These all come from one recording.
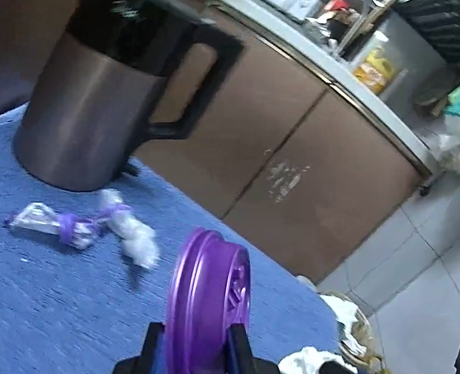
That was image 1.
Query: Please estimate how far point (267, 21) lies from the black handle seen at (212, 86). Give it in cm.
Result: 68.7
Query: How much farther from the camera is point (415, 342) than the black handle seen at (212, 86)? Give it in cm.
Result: 38.4
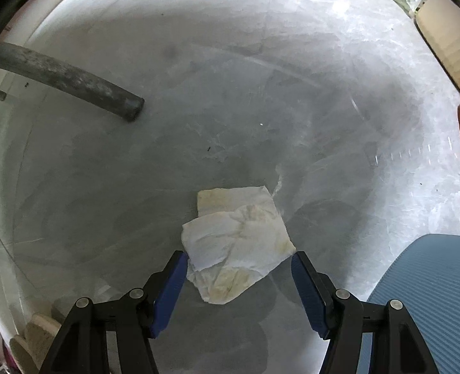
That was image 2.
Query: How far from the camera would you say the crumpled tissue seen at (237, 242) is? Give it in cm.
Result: 10.8
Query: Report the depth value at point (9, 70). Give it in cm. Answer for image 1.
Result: 36.8
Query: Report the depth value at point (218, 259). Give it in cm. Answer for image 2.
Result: 10.7
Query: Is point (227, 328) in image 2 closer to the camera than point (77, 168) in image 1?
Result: Yep.
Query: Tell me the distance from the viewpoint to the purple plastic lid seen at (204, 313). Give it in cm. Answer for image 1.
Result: 11.3
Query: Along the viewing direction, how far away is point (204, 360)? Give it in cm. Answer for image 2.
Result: 11.8
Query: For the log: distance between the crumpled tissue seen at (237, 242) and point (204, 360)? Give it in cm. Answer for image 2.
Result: 11.9
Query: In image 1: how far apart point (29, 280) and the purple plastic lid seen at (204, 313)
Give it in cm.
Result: 20.9
